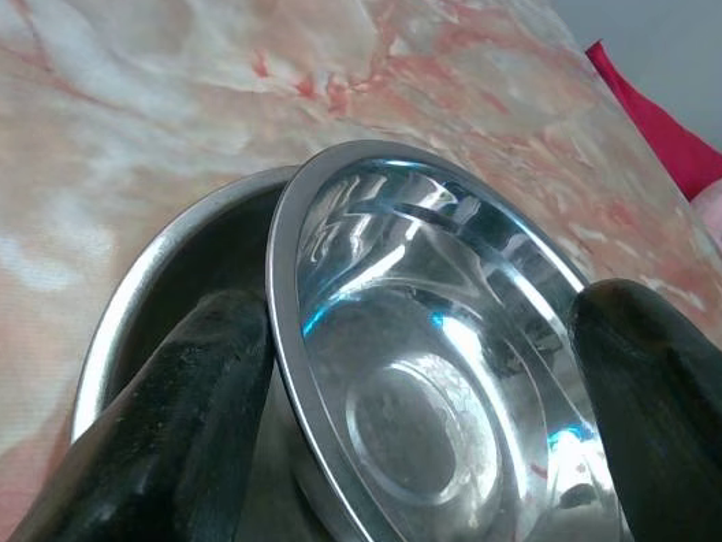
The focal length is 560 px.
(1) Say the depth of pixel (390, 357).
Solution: 17.2 centimeters
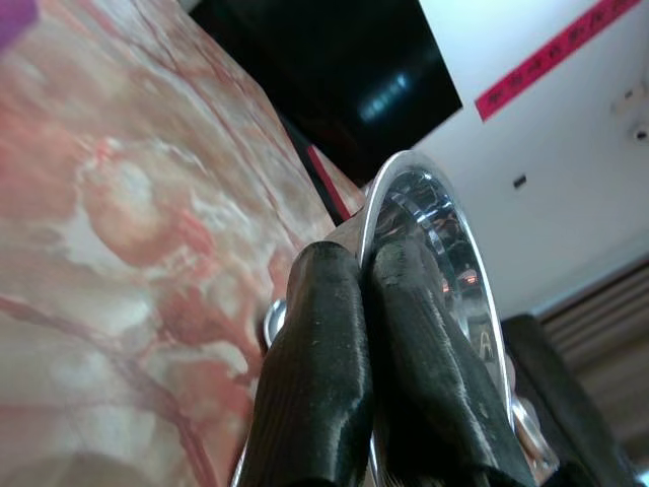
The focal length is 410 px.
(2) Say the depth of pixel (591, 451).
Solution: 89.2 centimeters
